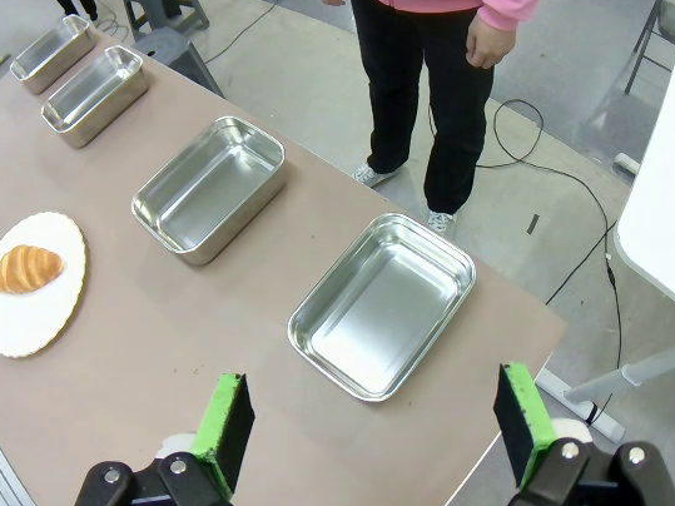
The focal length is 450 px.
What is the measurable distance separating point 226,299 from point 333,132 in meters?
1.383

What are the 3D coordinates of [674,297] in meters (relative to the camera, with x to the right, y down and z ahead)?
(0.443, 0.058, 0.477)

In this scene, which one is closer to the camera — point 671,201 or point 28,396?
point 28,396

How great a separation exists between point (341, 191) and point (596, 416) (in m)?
1.133

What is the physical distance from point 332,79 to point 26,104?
1414 millimetres

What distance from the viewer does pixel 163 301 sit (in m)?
0.524

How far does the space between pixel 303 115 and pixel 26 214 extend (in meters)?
1.385

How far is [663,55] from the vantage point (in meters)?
1.904

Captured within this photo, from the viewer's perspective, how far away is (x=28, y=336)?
50.6 cm

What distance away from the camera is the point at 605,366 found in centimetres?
126.6

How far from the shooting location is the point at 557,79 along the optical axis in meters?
1.830

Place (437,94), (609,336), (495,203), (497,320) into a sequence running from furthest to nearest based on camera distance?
(495,203), (609,336), (437,94), (497,320)

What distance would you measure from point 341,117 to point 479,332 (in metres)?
1.499

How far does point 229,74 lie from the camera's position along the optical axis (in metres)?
2.008

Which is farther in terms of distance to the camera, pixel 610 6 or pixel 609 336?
pixel 610 6

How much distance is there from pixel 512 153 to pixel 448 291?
4.478ft

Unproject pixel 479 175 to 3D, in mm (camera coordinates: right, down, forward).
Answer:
(530, -290, 1624)

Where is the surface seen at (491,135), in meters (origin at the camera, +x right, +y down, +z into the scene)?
(0.617, -0.472, 1.702)

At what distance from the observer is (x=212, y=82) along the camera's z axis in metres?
1.631

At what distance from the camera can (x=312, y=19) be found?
83.92 inches

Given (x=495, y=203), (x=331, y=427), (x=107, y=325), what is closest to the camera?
(x=331, y=427)

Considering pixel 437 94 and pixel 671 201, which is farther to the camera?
pixel 437 94

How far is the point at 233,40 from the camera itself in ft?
6.962
